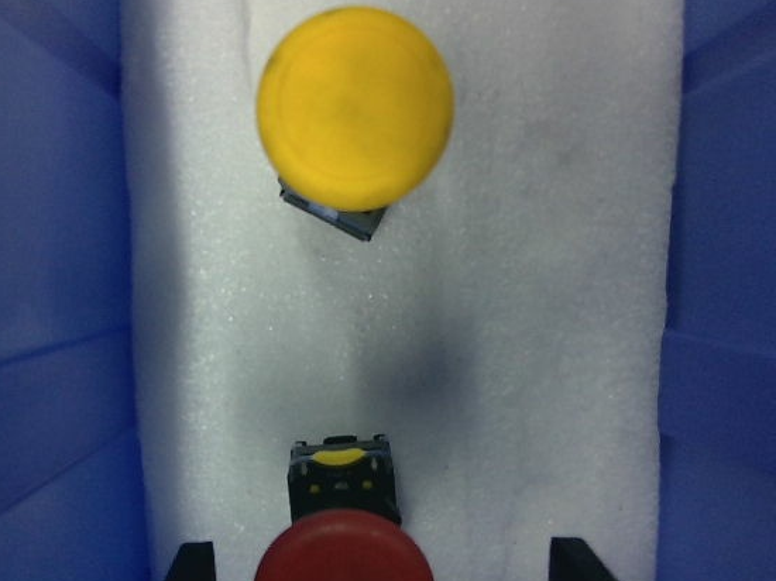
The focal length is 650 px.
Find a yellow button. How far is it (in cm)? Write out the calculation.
Pixel: (354, 105)
Endpoints: (257, 109), (452, 109)
Apparent size = 452 - 257 = 195 px
Physical size ~ 3.8 cm
Distance from the camera = focal length * physical size / apparent size = 650 * 3.8 / 195 = 12.7 cm
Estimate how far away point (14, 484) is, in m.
0.142
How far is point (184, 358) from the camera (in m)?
0.209
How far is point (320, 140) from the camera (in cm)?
12.6
